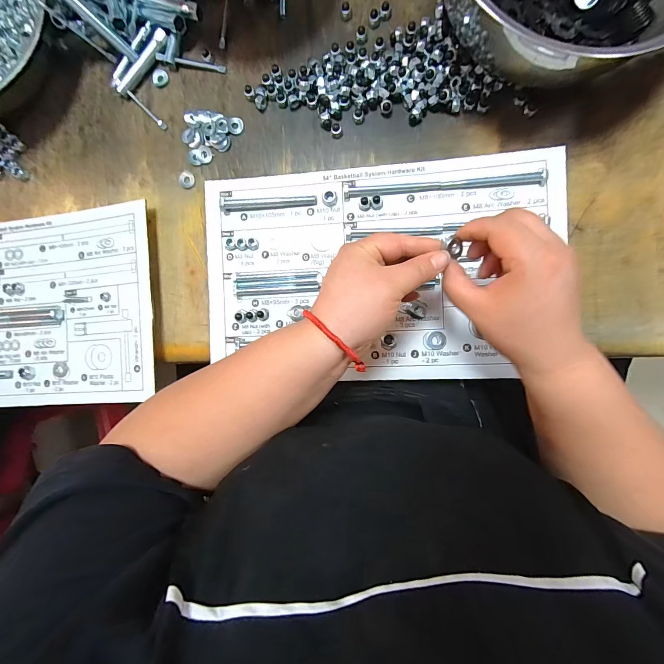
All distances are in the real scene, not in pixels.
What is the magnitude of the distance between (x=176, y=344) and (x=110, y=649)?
12.46 inches

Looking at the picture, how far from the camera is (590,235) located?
345 mm

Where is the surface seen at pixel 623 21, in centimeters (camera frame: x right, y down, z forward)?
(28.5, -30.4, 31.7)

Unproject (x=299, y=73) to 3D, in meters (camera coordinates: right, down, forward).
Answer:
(-0.037, -0.294, 0.369)

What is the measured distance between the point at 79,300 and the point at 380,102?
1.422 ft

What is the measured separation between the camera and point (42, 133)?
42.1 cm

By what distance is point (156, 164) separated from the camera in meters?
0.404

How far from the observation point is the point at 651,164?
0.339 meters

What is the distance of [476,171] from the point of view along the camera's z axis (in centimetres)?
35.5

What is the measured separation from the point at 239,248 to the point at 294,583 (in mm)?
327

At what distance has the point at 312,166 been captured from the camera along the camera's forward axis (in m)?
0.378

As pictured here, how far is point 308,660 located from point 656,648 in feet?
0.500

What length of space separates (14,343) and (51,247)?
136mm

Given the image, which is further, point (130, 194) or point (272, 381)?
point (130, 194)

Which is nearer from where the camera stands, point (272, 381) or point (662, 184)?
point (272, 381)

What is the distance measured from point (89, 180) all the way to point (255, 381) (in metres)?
0.377

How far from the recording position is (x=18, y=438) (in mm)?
714

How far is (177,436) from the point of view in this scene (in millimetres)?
252

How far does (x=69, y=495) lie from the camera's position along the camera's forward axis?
21.7cm

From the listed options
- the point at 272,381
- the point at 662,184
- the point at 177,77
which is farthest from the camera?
the point at 177,77

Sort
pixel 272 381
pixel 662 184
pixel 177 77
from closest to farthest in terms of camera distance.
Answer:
pixel 272 381
pixel 662 184
pixel 177 77

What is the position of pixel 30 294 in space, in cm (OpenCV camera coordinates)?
(-39.3, -5.0, 42.3)

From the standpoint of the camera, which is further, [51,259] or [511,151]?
[51,259]
